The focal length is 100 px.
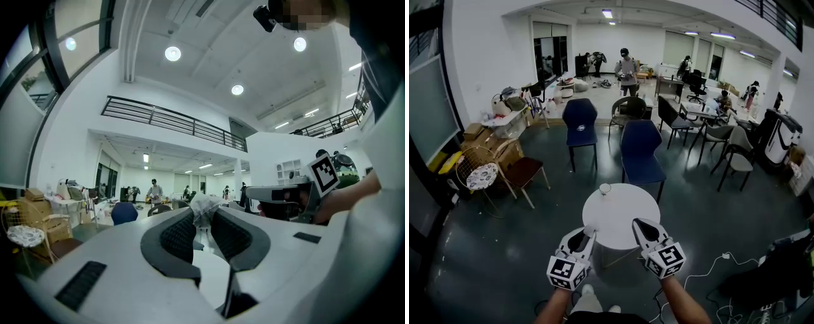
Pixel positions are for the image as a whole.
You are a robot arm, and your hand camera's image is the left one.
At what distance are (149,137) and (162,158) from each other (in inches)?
110.25

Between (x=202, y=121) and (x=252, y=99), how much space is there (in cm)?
532.3

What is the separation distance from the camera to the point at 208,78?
503.5 centimetres

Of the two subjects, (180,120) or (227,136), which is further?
(227,136)

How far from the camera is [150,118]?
10.770 feet

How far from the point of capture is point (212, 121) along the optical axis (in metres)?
5.453

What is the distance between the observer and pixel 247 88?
18.424ft

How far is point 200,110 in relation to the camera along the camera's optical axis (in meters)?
5.125

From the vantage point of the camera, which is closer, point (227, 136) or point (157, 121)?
point (157, 121)

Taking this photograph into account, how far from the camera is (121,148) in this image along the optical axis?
14.183ft

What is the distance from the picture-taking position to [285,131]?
8529mm

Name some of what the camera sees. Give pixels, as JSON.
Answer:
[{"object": "crumpled white wad", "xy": [203, 204]}]

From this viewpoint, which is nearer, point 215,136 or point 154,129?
point 154,129

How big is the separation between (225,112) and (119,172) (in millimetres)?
9726

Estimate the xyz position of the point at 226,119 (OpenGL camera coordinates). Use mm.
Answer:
(1586, 2847, -6363)

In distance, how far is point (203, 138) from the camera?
4.307 metres

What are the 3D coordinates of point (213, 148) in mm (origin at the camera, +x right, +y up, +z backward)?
(469, 562, -4519)

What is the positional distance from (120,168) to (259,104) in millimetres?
13262
